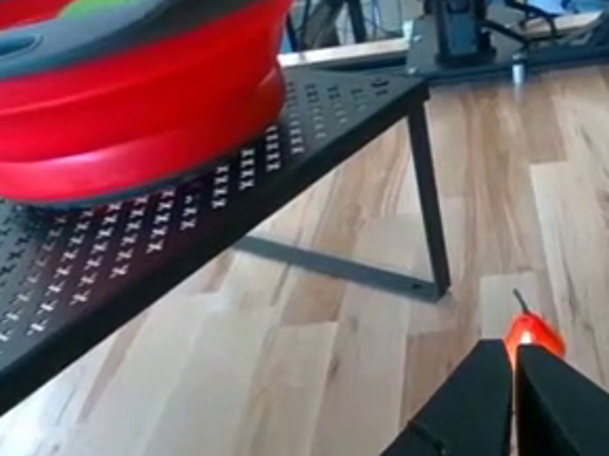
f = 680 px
Depth-wise, which is further back, the spot at (561, 440) or the spot at (105, 32)?
spot at (105, 32)

Is the separation between the spot at (561, 283) and the camera under 20 cm? Reply YES or NO.
NO

How far would I have to move to get from the spot at (561, 283) to the spot at (105, 32) in a straight line, in centimeters?
28.9

Could you estimate how far the spot at (158, 122) is from the camera, in centimeters?
27.2

If you measured straight from the spot at (561, 440) to the spot at (132, 3) with a ruler, what would you get, in centimeters?
19.9

Say whether the spot at (501, 327) is located less than 90 cm from the camera that shot this. Reply YES or NO.
YES

